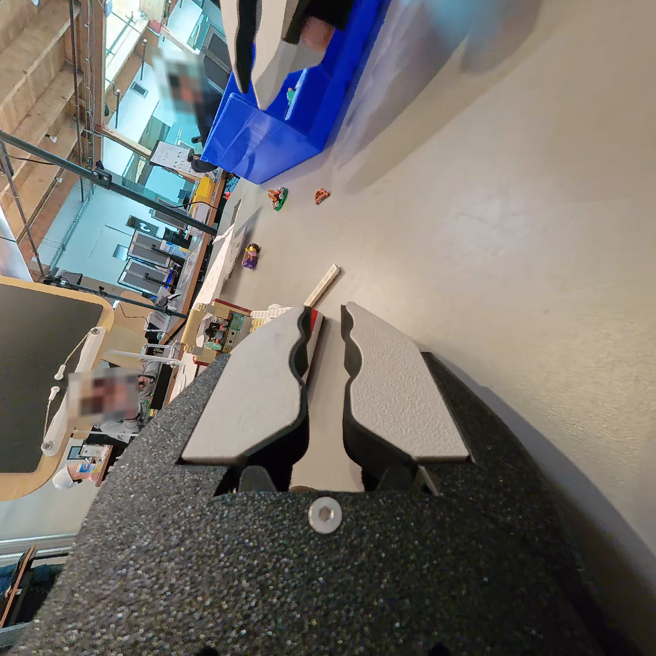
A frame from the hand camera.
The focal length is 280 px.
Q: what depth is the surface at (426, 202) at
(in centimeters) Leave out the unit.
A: 16.0
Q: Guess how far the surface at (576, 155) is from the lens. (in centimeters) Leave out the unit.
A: 10.5
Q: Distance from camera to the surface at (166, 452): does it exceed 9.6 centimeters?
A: Nope
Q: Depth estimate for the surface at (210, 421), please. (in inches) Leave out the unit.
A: 2.8
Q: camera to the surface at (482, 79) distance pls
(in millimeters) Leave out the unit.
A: 153
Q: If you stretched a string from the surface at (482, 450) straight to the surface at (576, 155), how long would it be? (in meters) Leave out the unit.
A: 0.118
